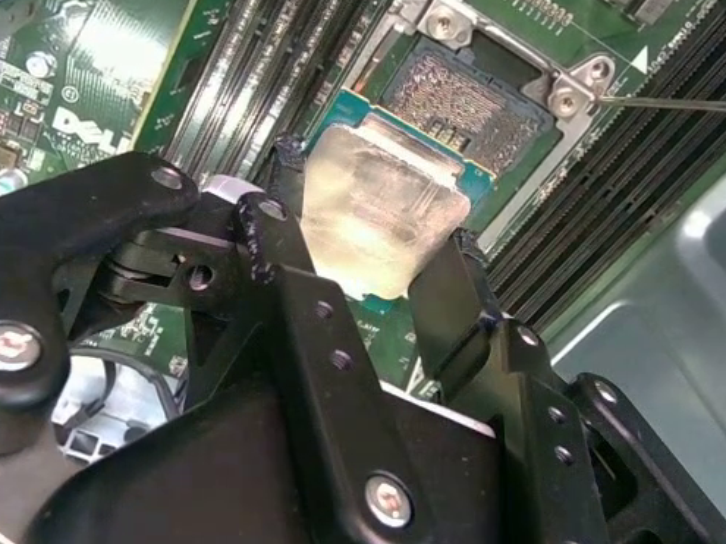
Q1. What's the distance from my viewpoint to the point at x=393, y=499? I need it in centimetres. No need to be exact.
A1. 6 cm

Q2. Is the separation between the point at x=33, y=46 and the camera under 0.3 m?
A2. yes

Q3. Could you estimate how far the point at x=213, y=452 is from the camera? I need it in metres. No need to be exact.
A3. 0.06 m

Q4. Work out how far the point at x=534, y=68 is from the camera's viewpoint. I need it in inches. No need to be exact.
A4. 7 in

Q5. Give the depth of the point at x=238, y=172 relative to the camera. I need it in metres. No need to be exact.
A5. 0.19 m

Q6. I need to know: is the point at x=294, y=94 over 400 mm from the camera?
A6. no

